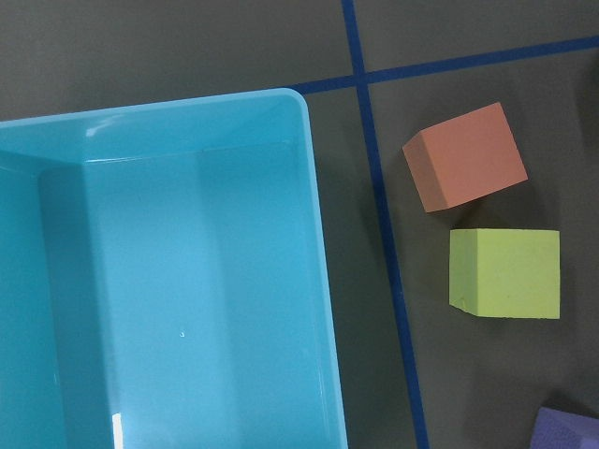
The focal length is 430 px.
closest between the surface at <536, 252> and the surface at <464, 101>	surface at <536, 252>
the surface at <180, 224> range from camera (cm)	37
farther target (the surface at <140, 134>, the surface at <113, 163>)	surface at <113, 163>
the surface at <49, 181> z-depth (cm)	37
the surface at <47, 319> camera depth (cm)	36
